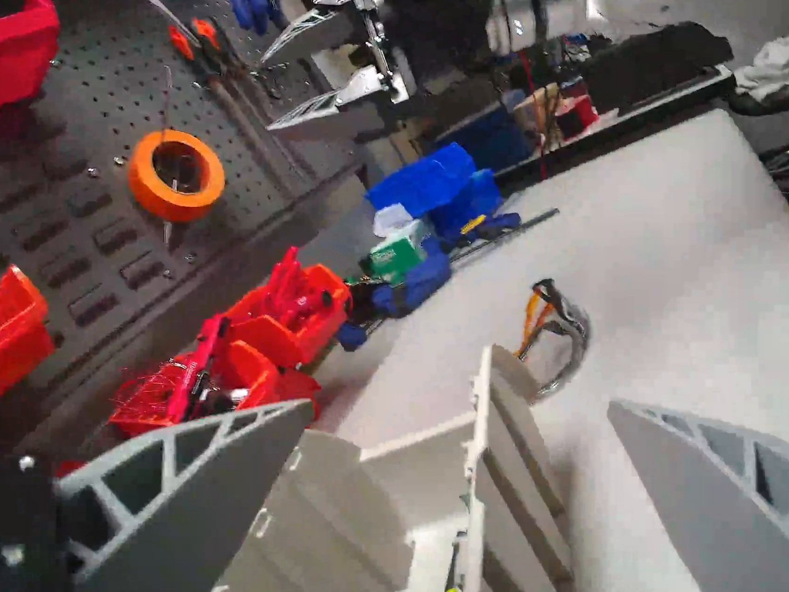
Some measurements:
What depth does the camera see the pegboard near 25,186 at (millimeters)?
roughly 416 millimeters
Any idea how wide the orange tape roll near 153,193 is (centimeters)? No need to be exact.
roughly 12 centimeters
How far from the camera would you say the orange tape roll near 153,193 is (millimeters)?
roughly 503 millimeters
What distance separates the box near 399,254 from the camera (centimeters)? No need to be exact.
roughly 81 centimeters
